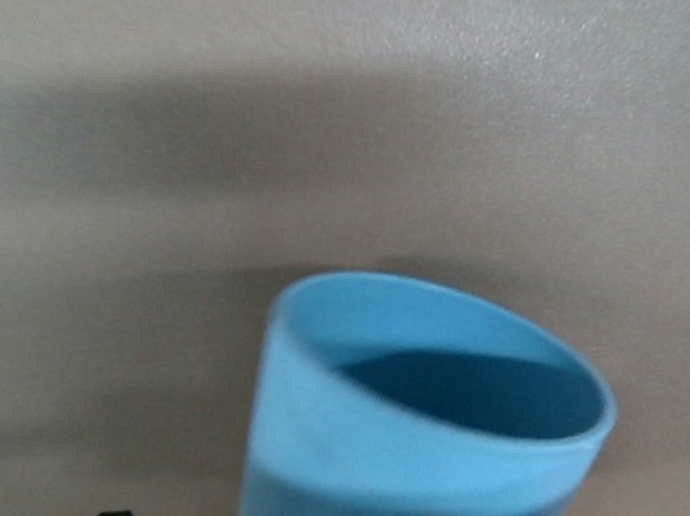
In this image, the depth of the point at (73, 116) is roughly 17.1 centimeters.
Relative to the camera, the point at (73, 236) sits at a depth of 17.9 centimeters.
From the viewpoint of this photo, the point at (14, 506) is 20.0 centimeters away.
The Euclidean distance from the point at (227, 335) to the point at (557, 411) measures 8.8 centimeters.
Measured from the camera, the point at (331, 206) is 17.3 centimeters away.
